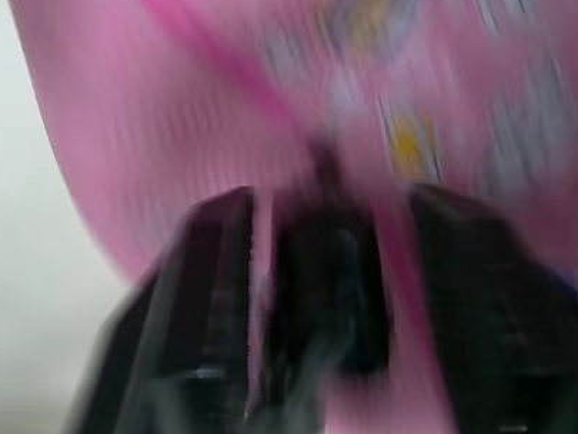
Compute the depth of pixel (233, 87) in camera coordinates. No need to be exact.

Roughly 4 inches.

How do pixel (397, 117) and pixel (136, 387) compare, which is closer to the camera?

Should be pixel (136, 387).

Work out how far pixel (270, 32) is from the camera's viewpoint. No need to be exact.

It's 4 inches away.

